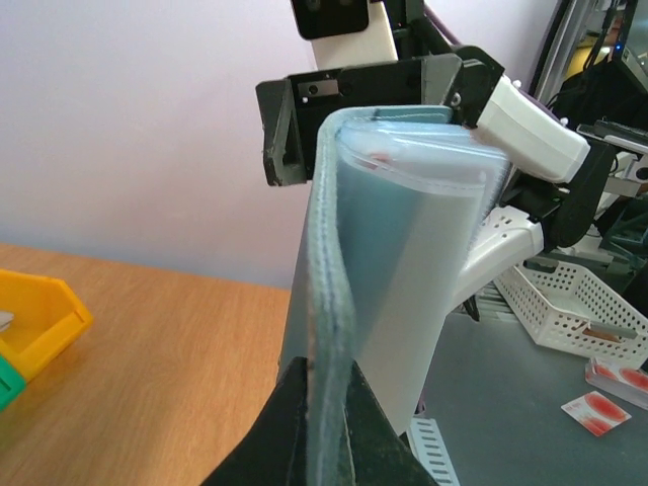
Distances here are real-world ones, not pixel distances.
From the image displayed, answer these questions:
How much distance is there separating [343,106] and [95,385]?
0.434m

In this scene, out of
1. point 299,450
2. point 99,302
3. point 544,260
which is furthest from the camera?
point 544,260

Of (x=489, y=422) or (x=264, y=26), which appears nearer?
(x=489, y=422)

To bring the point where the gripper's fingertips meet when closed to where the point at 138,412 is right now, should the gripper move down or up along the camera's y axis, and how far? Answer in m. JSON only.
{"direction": "down", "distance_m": 0.159}

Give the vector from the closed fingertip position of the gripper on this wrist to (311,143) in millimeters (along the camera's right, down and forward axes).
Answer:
(-7, -98, 166)

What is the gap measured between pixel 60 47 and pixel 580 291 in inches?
45.25

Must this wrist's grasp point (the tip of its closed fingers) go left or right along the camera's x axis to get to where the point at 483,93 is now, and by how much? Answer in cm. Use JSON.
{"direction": "right", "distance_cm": 13.6}

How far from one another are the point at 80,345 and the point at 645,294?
1.683m

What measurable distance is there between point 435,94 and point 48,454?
45.9cm

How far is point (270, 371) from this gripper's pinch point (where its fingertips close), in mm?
475

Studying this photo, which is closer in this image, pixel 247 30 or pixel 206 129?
pixel 247 30

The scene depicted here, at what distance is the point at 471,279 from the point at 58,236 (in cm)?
71.6

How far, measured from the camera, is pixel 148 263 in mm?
755

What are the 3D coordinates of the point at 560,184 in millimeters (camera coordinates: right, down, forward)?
(271, -63, 445)

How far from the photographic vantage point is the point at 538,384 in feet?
2.044

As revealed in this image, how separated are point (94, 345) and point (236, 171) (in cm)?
35.0

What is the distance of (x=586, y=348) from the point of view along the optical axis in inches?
27.73

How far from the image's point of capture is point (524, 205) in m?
0.470

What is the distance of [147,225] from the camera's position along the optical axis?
72.6 cm

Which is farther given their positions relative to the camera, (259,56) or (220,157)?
(220,157)

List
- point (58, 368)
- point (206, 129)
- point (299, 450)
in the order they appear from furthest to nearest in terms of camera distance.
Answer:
point (206, 129) > point (58, 368) > point (299, 450)

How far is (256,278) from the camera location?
77.3 centimetres

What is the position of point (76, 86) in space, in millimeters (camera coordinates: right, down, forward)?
(-398, -250, 639)

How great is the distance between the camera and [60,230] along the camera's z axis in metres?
0.724

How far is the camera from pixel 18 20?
23.72 inches

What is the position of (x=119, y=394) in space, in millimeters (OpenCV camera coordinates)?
(-233, 179, 455)

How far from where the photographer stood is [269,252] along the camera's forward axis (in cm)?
75.7
